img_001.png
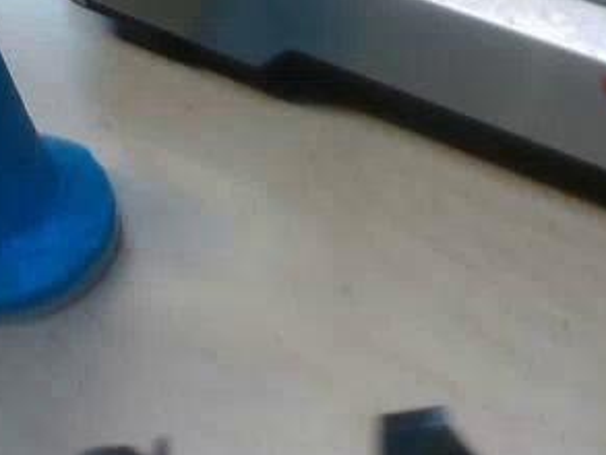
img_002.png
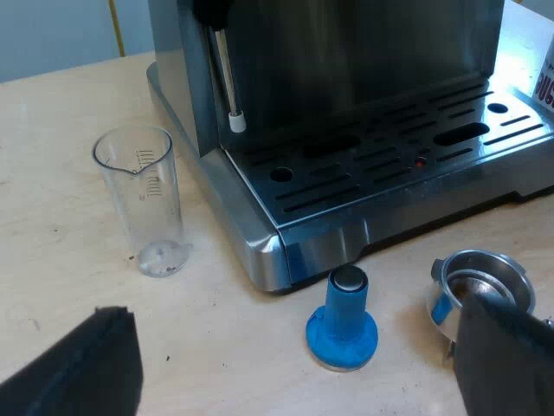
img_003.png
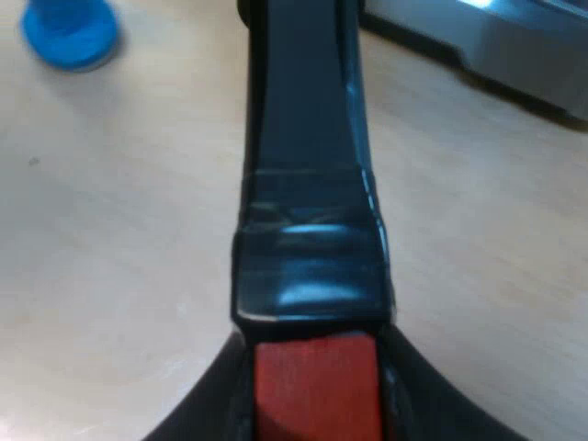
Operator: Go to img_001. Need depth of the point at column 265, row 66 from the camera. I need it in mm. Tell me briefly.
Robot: Roughly 321 mm.
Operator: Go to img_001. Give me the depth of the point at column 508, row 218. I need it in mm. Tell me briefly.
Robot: 306 mm from the camera.
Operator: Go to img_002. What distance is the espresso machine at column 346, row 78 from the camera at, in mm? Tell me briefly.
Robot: The espresso machine at column 346, row 78 sits about 465 mm away.
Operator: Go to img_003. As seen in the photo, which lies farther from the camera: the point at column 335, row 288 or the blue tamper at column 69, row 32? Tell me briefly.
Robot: The blue tamper at column 69, row 32 is further.
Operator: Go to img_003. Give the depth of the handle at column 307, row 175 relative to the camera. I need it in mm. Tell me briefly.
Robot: About 96 mm from the camera.
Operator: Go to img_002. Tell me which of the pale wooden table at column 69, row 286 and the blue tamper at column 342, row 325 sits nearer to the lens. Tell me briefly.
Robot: The blue tamper is closest.
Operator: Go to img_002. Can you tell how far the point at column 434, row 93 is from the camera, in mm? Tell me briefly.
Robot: Roughly 510 mm from the viewpoint.
